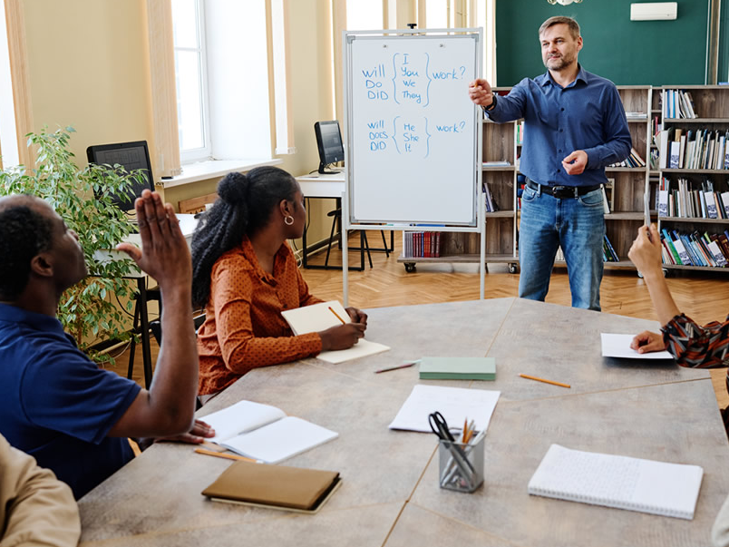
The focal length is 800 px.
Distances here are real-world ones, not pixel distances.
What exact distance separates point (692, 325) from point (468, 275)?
483 centimetres

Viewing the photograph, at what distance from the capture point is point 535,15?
50.0 feet

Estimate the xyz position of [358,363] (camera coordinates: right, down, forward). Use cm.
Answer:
(-2, 25, 225)

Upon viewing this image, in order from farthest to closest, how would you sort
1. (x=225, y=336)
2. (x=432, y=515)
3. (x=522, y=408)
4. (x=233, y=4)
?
(x=233, y=4) → (x=225, y=336) → (x=522, y=408) → (x=432, y=515)

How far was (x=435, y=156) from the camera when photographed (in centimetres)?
424

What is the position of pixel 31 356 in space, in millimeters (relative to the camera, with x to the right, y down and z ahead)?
(-609, 153, 1494)

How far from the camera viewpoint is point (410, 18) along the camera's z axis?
32.9ft

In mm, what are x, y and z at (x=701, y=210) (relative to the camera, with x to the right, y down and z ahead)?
(2680, -498, 6311)

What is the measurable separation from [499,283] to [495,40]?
1020 centimetres

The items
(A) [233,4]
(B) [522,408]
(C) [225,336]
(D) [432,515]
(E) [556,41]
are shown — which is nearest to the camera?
(D) [432,515]

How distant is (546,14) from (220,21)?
403 inches

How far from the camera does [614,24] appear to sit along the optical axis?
14.8 meters

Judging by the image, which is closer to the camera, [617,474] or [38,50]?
[617,474]

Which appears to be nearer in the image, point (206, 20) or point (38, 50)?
point (38, 50)

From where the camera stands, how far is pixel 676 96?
629 centimetres

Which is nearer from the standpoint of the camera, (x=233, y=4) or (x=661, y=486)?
(x=661, y=486)

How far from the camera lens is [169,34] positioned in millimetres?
5035

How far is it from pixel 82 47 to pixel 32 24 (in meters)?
0.40

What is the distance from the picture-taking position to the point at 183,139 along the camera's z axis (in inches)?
247

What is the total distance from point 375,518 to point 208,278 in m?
1.24

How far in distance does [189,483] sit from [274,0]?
5762 mm

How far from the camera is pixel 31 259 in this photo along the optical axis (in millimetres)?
1524

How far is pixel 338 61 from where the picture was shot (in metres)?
8.04
